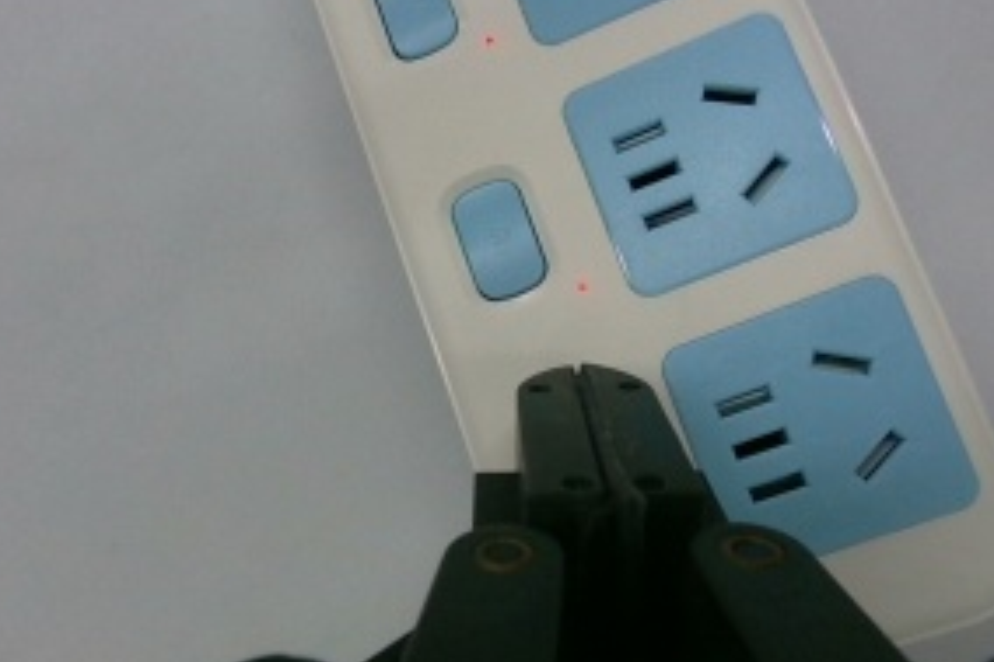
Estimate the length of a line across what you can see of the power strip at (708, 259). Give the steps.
Actual size ≈ 6.9 cm
Edge pixels: (444, 375), (884, 183)
Size in pixels = sqrt((884 - 444)^2 + (375 - 183)^2) = 480 px
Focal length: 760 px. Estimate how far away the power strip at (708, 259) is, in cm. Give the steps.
Distance from the camera = focal length * actual size / size in pixels = 760 * 6.9 / 480 = 10.9 cm
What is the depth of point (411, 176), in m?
0.12
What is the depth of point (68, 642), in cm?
15.7
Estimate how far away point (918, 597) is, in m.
0.10
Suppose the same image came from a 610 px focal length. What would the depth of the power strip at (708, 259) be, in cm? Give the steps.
Distance from the camera = focal length * actual size / size in pixels = 610 * 6.9 / 480 = 8.8 cm
